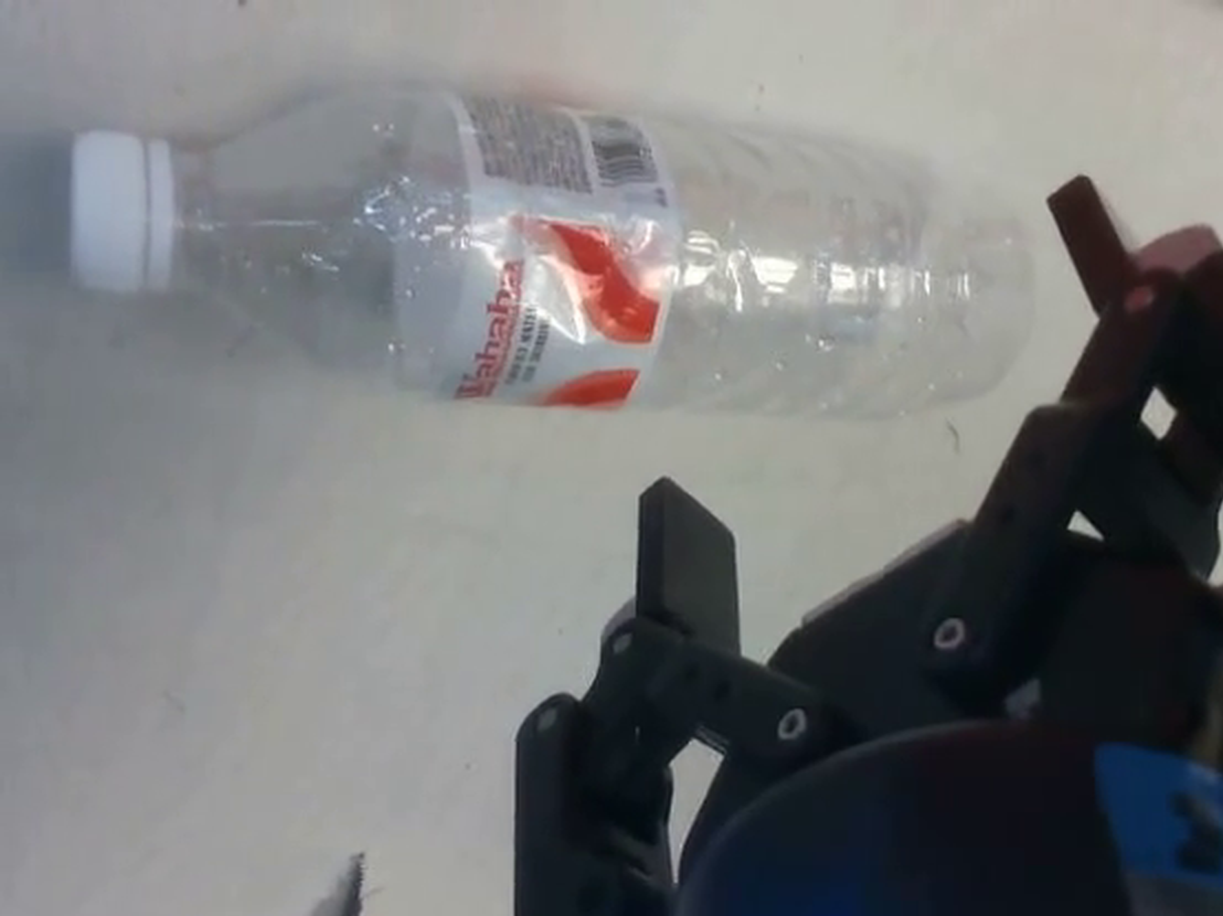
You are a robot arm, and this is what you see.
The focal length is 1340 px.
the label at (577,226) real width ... 4.6 cm
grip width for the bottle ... 6.6 cm
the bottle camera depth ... 28.2 cm
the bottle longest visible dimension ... 22.6 cm
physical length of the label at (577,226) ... 6.6 cm
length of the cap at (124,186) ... 3.1 cm
